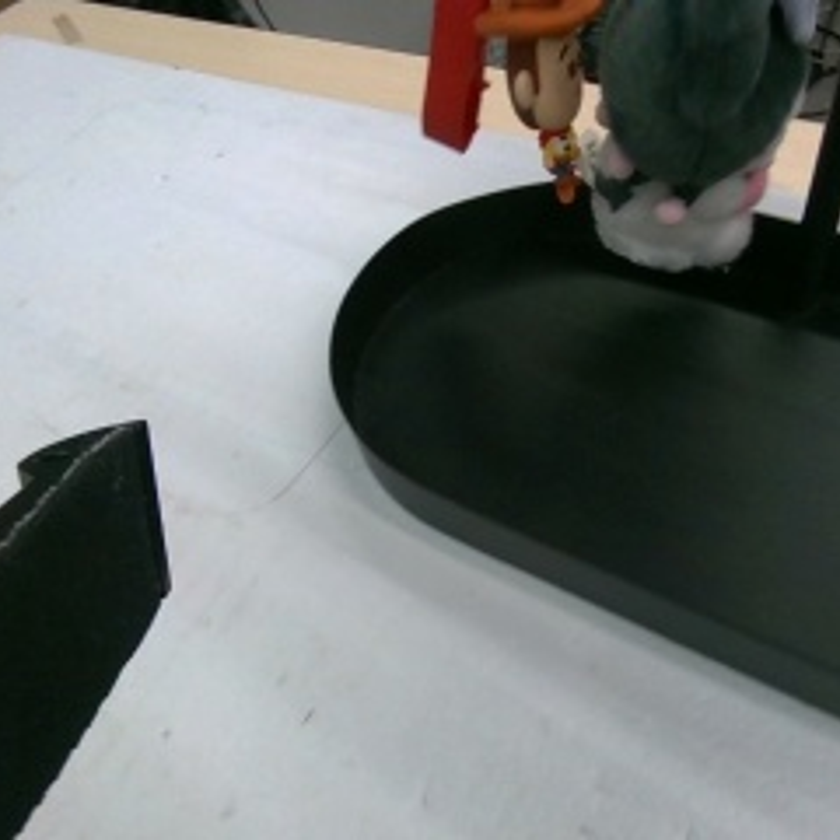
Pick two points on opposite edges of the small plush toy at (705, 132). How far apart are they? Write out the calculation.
Real size: about 5.3 cm
Opposite edges: (603, 123), (777, 139)
Apparent size = sqrt((777 - 603)^2 + (139 - 123)^2) = 175 px
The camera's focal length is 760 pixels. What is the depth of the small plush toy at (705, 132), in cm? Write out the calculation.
Distance from the camera = focal length * real size / apparent size = 760 * 5.3 / 175 = 23.0 cm
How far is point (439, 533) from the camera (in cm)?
25.7
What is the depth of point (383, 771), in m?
0.214
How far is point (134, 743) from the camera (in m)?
0.230
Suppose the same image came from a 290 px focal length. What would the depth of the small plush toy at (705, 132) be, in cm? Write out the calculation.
Distance from the camera = focal length * real size / apparent size = 290 * 5.3 / 175 = 8.8 cm
